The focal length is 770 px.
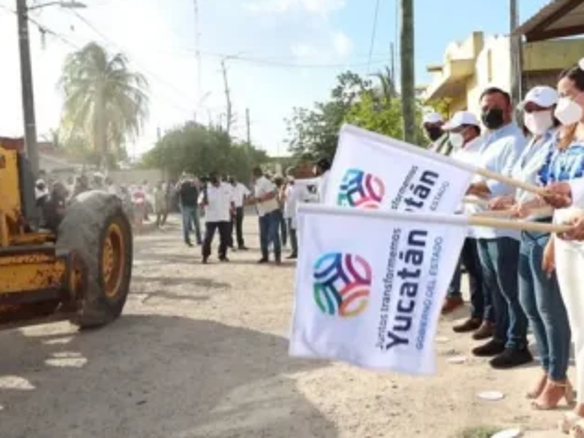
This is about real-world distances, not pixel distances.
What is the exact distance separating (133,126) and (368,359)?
46.6 m

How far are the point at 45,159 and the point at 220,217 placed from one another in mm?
33790

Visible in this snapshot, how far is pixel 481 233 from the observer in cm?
515

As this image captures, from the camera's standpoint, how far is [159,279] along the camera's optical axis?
36.6 ft

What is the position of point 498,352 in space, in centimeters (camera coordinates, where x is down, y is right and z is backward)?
(98, 151, -566)

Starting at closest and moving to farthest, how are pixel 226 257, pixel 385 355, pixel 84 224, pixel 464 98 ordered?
pixel 385 355
pixel 84 224
pixel 226 257
pixel 464 98

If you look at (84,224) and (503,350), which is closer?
(503,350)

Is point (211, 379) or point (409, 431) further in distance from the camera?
point (211, 379)

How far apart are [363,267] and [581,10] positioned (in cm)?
732

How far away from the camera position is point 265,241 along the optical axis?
1325 centimetres

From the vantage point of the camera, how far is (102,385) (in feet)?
17.7

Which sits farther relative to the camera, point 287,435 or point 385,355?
point 287,435

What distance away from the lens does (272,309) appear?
8.31 m

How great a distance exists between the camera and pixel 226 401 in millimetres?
4969

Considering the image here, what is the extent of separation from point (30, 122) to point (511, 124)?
15.7m

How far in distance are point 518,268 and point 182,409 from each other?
2312mm

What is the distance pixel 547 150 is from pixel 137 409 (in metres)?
2.95

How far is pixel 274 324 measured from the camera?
24.5 ft

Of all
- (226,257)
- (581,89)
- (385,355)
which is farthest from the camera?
(226,257)

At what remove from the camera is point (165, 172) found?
1886 inches

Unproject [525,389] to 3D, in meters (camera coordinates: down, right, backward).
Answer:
(1.06, 1.45, -4.78)

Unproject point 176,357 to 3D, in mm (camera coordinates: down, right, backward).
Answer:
(1108, -922, -6145)

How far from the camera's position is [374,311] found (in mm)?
2617
